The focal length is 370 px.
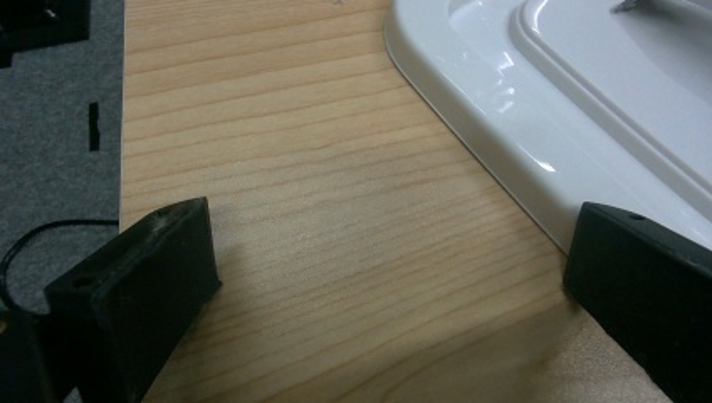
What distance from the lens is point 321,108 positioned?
123mm

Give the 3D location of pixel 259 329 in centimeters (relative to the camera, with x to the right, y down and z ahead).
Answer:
(-2.5, 3.3, 9.4)

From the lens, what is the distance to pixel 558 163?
101 millimetres

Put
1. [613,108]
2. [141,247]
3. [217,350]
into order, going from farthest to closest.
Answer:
[613,108] → [217,350] → [141,247]

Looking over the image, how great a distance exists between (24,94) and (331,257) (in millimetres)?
1129

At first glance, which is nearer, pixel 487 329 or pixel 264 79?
pixel 487 329

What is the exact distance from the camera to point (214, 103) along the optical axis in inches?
4.85

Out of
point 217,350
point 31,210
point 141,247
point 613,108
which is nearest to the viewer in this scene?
point 141,247

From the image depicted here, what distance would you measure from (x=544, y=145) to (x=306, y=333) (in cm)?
8.4

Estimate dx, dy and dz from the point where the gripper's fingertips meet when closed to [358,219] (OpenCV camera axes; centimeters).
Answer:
(-0.9, -0.2, -0.7)

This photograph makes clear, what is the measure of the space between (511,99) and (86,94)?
3.442ft

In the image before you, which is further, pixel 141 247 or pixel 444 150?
pixel 444 150

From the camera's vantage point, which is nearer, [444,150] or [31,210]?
[444,150]

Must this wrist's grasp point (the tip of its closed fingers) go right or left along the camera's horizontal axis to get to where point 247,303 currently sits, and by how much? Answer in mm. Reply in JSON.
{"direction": "left", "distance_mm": 38}

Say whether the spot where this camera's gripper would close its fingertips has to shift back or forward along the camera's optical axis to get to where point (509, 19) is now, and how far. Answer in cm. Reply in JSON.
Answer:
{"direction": "forward", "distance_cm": 1.9}

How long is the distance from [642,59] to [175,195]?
16.2 centimetres

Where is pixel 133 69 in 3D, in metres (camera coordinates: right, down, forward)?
(-0.079, -0.047, 0.129)

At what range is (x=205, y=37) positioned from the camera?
135 mm

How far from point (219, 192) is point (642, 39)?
0.155m

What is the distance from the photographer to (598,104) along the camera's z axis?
118 millimetres

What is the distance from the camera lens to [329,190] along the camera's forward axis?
0.362 ft

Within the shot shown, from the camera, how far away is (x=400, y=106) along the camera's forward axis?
4.85 inches

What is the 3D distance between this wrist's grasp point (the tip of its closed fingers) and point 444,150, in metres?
0.030

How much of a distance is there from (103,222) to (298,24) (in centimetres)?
77.1

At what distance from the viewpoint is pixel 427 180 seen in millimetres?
112

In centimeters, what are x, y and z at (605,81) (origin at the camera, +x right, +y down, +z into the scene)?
(8.4, -4.1, 12.2)

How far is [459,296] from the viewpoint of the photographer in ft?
0.320
